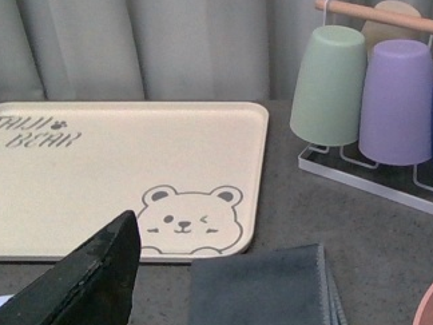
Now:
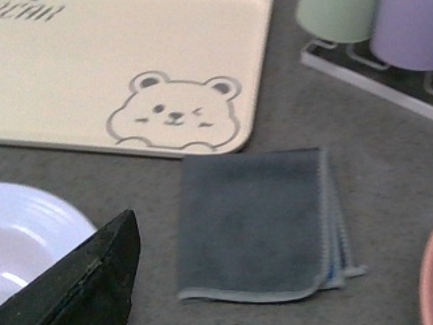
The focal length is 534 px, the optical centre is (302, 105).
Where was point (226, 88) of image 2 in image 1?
[230, 196]
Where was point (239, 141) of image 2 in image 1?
[243, 243]
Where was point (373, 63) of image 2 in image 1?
[364, 163]
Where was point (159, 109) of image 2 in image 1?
[169, 219]
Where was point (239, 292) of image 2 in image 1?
out of view
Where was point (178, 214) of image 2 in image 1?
[188, 316]
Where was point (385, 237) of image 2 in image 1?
[385, 324]
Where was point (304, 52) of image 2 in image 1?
[300, 158]
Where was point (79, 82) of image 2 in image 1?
[95, 199]
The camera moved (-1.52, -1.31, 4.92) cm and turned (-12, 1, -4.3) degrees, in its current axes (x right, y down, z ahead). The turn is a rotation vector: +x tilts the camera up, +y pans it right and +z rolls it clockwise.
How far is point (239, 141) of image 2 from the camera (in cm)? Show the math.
Same point in image 1: (243, 243)
Lens distortion: small
Without the rotation = (243, 243) rotated by (12, -1, 4.3) degrees = (230, 124)
Shift in y = 124 - 141 = -17 px
Pixels from centre = 124 - 105 = 19 px
Depth = (focal length * move down - pixels from centre * move ahead) / shift = (534 * (-1.31) - 19 * 4.92) / (-17) = (-699.54 - 93.48) / (-17) = -793.02 / (-17) = 46.6 cm
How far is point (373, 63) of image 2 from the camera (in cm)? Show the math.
Same point in image 1: (364, 163)
Lens distortion: small
Without the rotation = (364, 163) rotated by (12, -1, 4.3) degrees = (354, 55)
Shift in x = 354 - 373 = -19 px
Pixels from centre = 354 - 302 = 52 px
Depth = (focal length * move right - pixels from centre * move ahead) / shift = (534 * (-1.52) - 52 * 4.92) / (-19) = (-811.68 - 255.84) / (-19) = -1067.52 / (-19) = 56.2 cm
